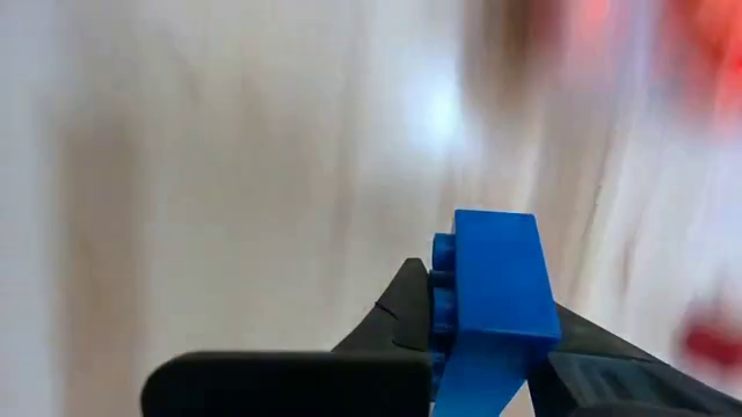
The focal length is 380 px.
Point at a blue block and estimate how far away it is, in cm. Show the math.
Position in the image: (499, 289)
Edge pixels: (434, 314), (557, 311)
Size in the image = √((557 − 434)² + (314 − 311)²) = 123 px
Physical size ≈ 2.3 cm
Distance from the camera = focal length × physical size / size in the image = 380 × 2.3 / 123 = 7.1 cm
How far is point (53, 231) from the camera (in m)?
0.166
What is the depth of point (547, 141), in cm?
17.3
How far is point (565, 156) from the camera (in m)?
0.175
